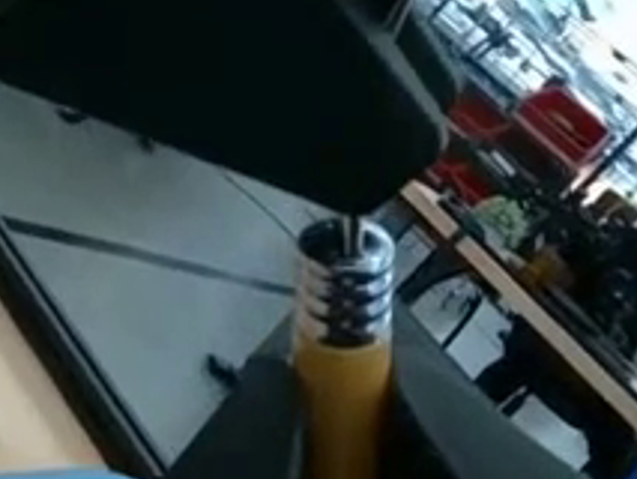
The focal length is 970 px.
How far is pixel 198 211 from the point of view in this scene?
4039 millimetres

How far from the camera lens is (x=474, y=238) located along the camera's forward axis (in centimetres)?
277.8

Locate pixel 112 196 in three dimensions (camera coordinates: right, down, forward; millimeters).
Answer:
(-747, -156, 3433)

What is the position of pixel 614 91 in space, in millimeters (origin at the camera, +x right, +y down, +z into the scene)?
(1153, -584, 3940)

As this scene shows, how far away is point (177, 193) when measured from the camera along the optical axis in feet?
13.163

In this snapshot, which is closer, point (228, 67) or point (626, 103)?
point (228, 67)

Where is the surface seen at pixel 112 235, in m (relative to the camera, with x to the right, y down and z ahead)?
(-0.681, -0.015, 3.132)

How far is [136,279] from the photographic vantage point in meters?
3.009

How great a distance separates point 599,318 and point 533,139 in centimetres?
99.5

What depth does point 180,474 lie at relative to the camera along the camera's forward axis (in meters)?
0.075

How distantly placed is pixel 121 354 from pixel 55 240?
46.6cm

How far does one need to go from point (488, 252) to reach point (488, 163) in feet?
3.455

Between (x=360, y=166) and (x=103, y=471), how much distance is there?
37.5cm

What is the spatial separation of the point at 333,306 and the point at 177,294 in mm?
3121

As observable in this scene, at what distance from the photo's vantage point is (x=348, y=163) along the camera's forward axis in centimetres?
8.8

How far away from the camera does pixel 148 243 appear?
3.340 meters

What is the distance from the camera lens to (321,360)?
9.7cm

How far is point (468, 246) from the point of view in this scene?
2.765 m

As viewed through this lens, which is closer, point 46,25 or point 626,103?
point 46,25
